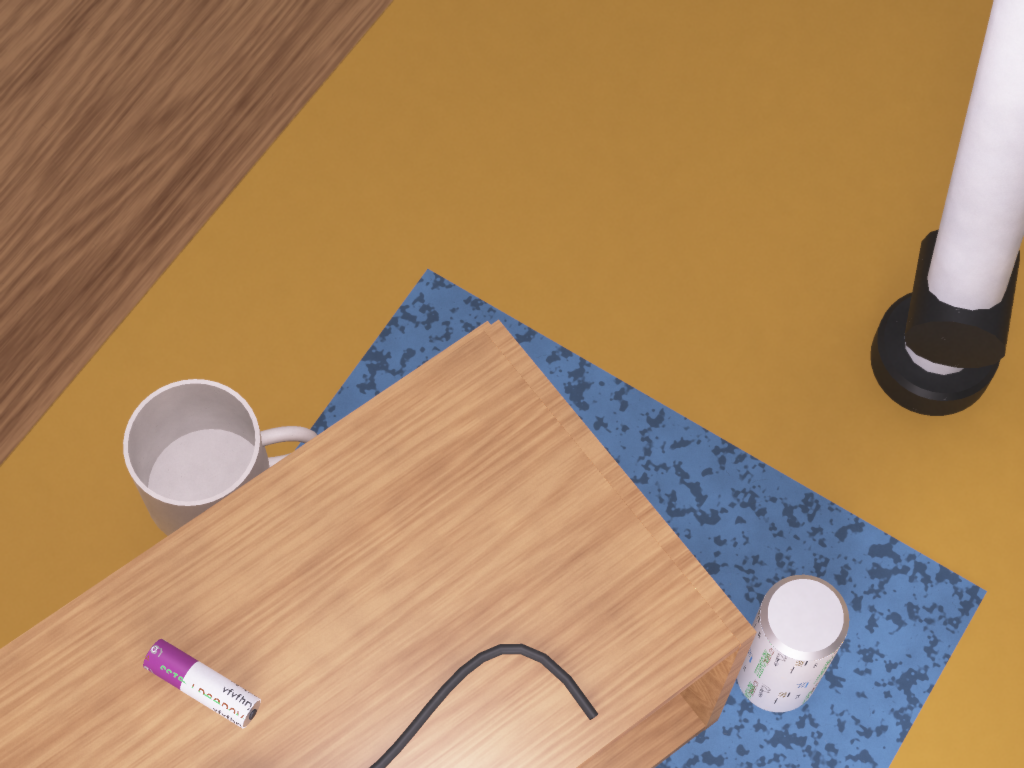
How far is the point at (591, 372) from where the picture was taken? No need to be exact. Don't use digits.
one hundred thirty-five centimetres

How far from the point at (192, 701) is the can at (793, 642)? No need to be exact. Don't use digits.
thirty-five centimetres

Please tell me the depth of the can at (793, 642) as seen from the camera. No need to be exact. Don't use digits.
one hundred fourteen centimetres

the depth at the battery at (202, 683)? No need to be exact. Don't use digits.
one hundred four centimetres

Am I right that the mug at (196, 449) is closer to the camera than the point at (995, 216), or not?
no

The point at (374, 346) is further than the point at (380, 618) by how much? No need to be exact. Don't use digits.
twenty-nine centimetres

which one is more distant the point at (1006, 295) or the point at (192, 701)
the point at (1006, 295)

